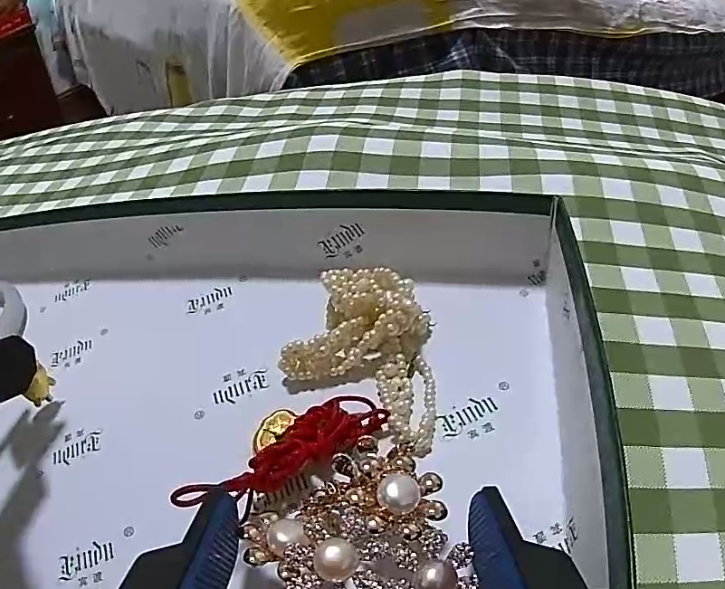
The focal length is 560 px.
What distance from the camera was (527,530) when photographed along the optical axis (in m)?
0.130

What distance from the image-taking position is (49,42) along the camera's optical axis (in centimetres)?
188.1

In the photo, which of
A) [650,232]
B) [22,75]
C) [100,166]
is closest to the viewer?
[650,232]

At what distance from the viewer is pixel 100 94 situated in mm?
1375

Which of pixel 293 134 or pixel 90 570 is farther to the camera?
pixel 293 134

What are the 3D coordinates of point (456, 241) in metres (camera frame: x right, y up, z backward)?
(0.034, 0.019, -0.198)

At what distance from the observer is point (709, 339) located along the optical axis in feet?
0.580

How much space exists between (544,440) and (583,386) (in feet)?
0.076

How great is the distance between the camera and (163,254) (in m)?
0.223

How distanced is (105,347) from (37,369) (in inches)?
1.39

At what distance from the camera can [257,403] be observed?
17.1cm

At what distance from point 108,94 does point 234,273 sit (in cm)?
127.7

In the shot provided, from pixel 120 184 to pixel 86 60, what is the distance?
1441mm

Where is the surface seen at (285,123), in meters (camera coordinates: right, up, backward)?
(-0.053, 0.120, -0.374)

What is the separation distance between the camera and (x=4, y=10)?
5.241 ft

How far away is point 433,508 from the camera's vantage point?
5.25 inches

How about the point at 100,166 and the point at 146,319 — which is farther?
the point at 100,166

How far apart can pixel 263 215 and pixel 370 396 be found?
82mm

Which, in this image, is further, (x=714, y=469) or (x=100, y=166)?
(x=100, y=166)

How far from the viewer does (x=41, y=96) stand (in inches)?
70.77

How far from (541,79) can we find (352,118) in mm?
159

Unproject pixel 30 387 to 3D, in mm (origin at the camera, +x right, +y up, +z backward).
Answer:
(-110, -28, -160)

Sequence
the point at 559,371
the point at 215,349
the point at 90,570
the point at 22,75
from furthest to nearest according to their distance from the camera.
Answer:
the point at 22,75 > the point at 215,349 > the point at 559,371 > the point at 90,570
